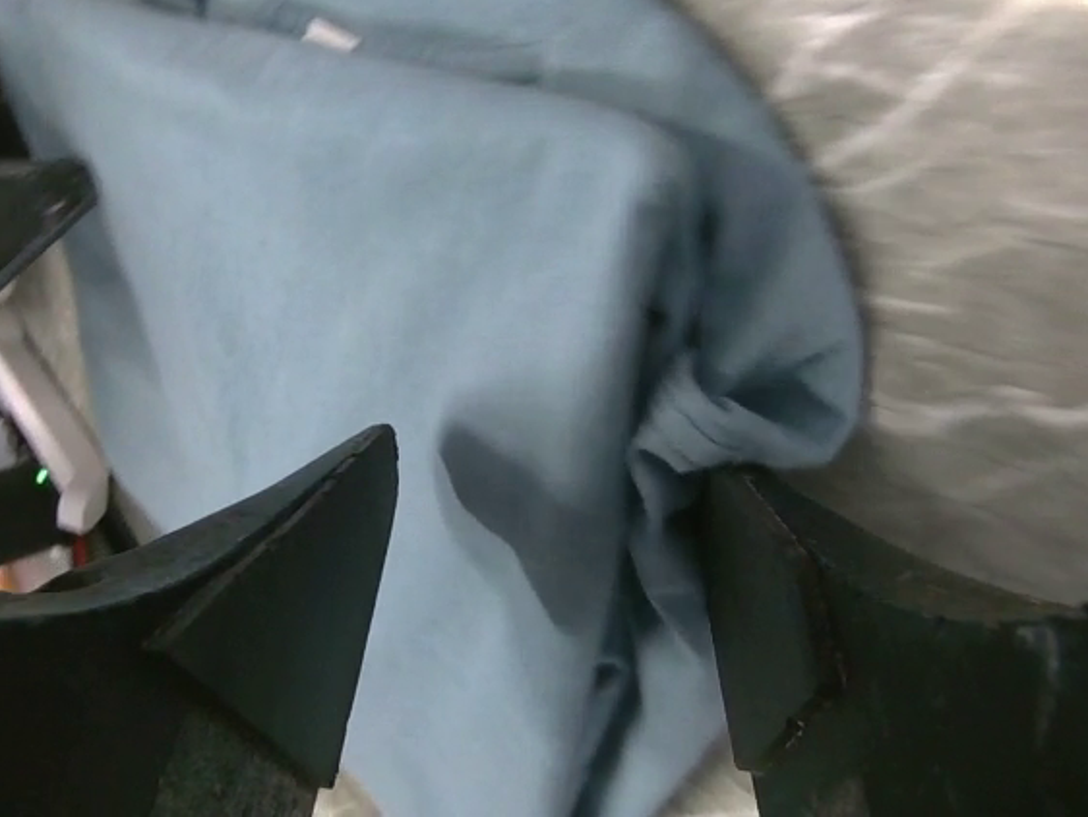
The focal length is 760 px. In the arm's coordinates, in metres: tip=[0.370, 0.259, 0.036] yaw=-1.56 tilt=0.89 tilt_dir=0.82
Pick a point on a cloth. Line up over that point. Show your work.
Cloth: pixel (504, 225)
Spot straight below the gripper: (542, 442)
Gap right in the image ~ -0.002 m
Gap up in the image ~ 0.043 m
Image right, in the arm's axes = (cos(yaw), sin(yaw)) = (cos(-1.56), sin(-1.56)) = (0.011, -1.000)
Image up, in the arm's axes = (-sin(yaw), cos(yaw)) = (1.000, 0.011)
Move = gap right * image right + gap up * image up = -0.002 * (0.011, -1.000) + 0.043 * (1.000, 0.011) = (0.043, 0.002) m
New position = tip + move = (0.370, 0.259) + (0.043, 0.002) = (0.413, 0.261) m
Length of the move = sqrt(0.043**2 + 0.002**2) = 0.043 m
Lined up already (within 0.02 m)? 0.043 >= 0.02, so no
